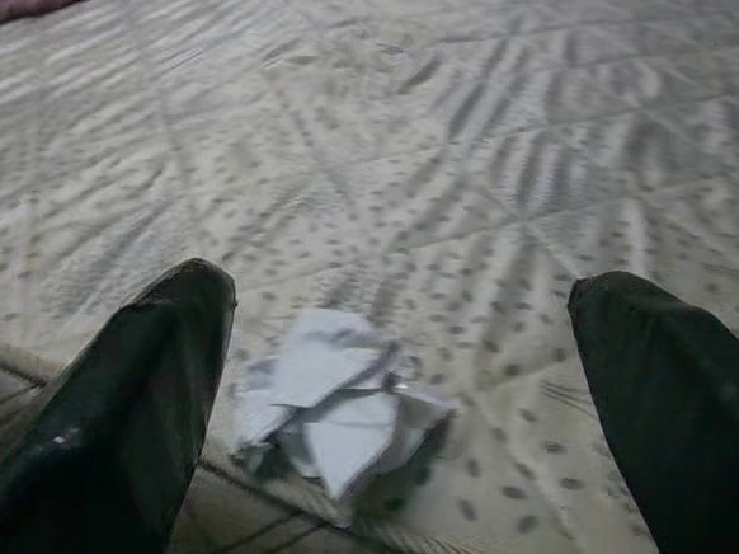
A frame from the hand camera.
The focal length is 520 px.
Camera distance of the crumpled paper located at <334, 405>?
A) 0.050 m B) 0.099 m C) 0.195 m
C) 0.195 m

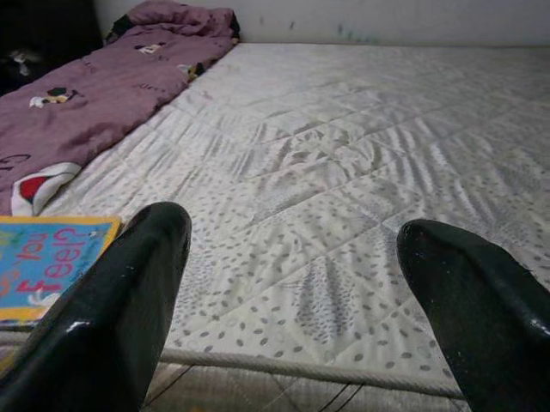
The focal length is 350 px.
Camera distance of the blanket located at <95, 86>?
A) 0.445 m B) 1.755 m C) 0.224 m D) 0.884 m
D) 0.884 m

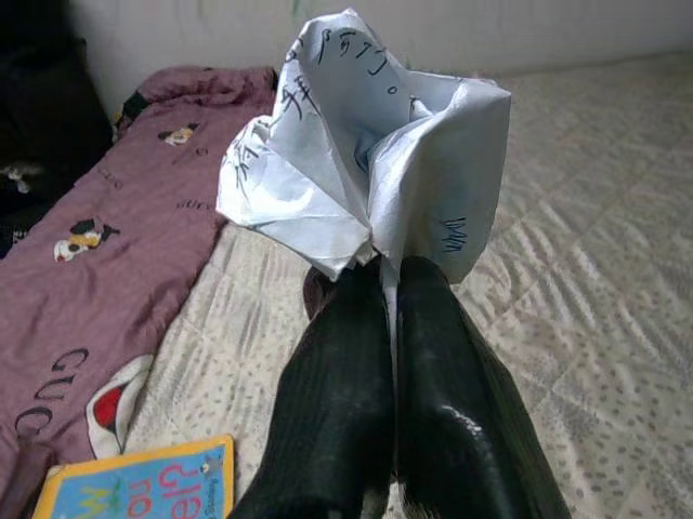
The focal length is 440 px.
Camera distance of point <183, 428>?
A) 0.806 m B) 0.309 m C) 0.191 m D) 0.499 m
D) 0.499 m

